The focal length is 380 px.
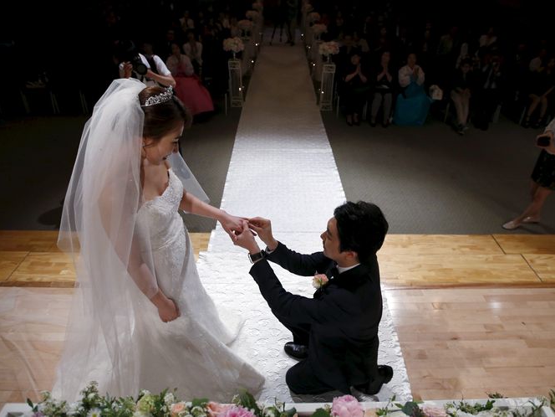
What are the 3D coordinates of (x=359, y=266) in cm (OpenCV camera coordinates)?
(37, 26, 171)

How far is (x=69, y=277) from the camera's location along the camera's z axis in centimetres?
308

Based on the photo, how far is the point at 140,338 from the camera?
1.94 metres

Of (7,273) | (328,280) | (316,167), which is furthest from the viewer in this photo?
(316,167)

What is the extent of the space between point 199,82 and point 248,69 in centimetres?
312

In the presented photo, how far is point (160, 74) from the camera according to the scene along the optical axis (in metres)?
3.99

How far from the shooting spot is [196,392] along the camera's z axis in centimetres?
210

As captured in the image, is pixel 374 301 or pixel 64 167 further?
pixel 64 167

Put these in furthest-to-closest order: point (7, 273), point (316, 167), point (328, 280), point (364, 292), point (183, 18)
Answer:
point (183, 18), point (316, 167), point (7, 273), point (328, 280), point (364, 292)

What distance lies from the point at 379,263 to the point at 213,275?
4.72 ft

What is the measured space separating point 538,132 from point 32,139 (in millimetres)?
8236

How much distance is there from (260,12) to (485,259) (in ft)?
35.3

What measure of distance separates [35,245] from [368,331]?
3.21 m

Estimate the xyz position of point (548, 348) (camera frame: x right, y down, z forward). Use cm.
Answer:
(182, 94, 256)

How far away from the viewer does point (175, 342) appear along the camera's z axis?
1973mm

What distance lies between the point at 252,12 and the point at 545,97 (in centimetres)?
720

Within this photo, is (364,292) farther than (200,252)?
No

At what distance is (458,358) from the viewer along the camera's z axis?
2.50 metres

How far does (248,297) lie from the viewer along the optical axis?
299 cm

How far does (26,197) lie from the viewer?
4.51 m

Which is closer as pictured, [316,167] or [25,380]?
[25,380]

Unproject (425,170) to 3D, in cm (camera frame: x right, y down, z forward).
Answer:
(203, -52, 523)

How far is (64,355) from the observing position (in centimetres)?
177
